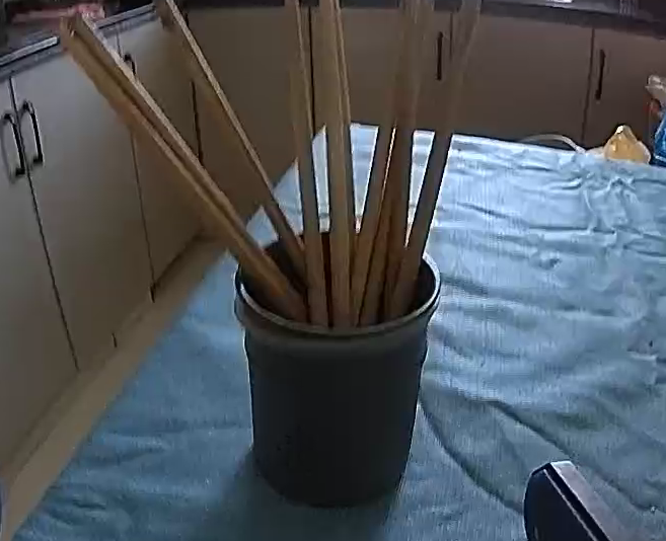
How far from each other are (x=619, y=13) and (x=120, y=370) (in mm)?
1529

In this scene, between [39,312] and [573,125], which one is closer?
[39,312]

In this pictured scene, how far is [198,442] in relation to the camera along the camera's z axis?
0.299 m

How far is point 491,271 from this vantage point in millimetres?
453

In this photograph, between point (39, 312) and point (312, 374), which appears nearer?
point (312, 374)

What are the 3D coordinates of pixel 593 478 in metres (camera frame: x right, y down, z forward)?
(0.134, 0.103, 0.284)

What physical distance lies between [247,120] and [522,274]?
1425 millimetres

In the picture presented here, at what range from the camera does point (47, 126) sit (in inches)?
43.57

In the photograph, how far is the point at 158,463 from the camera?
28.4 cm

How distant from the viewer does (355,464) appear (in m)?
0.257

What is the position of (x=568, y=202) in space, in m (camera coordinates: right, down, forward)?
(0.224, -0.065, 0.562)

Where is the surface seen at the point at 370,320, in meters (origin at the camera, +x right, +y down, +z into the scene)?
(0.016, 0.021, 0.268)

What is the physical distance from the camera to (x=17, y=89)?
3.293 feet

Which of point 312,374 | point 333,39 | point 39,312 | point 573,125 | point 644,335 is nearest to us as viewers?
point 312,374

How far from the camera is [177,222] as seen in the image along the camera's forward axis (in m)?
1.774

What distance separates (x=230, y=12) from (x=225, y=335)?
1444 millimetres

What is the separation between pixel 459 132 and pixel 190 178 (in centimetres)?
148.4

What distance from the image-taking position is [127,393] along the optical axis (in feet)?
1.068

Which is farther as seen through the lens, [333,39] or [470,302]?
[470,302]

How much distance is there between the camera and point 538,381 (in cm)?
34.8

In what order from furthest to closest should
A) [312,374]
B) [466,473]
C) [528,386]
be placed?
[528,386] > [466,473] > [312,374]

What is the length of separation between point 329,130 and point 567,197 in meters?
0.381

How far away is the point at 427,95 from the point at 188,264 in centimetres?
84.8
